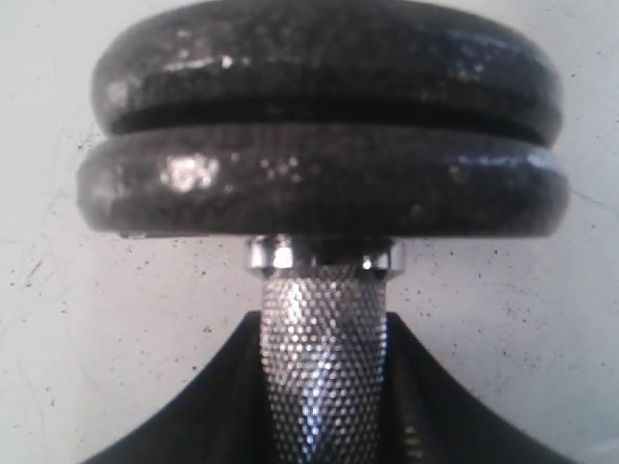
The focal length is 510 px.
Prompt: In terms of distance from the camera, does the twin disc at (327, 187) exceed the spot at pixel (51, 24)? Write 1 for yes and 0 for no.
Response: 0

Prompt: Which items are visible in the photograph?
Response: A dumbbell-like object with black discs and a metal handle, dark gripper fingers, and a pale surface.

Prompt: How far is the black plate at (327, 64) from me, looking through this camera in centimeters? Reply in plain English.
Response: 6.0 cm, roughly.

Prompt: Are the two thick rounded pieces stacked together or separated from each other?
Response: Stacked together.

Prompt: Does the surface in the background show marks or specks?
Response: Yes, scratches and small dark specks.

Prompt: How far is it from the twin disc at (327, 187) over to the spot at pixel (50, 239) in centimeters? Reply in plain English.
Response: ~9.7 cm

